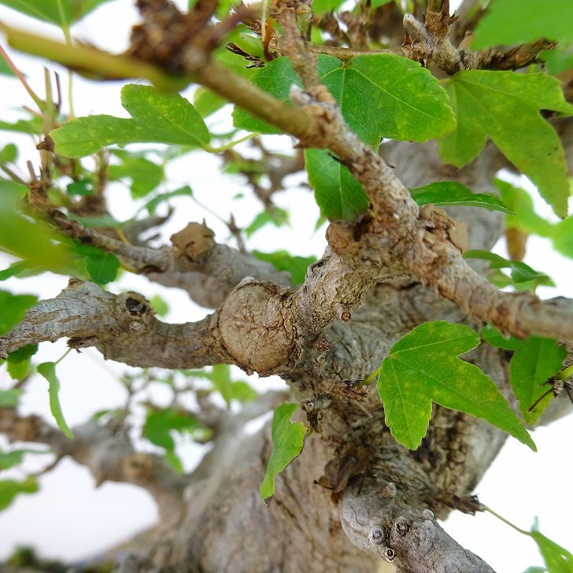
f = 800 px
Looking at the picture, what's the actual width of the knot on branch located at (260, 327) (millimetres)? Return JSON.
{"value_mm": 14}

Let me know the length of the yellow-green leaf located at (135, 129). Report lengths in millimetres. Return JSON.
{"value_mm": 24}

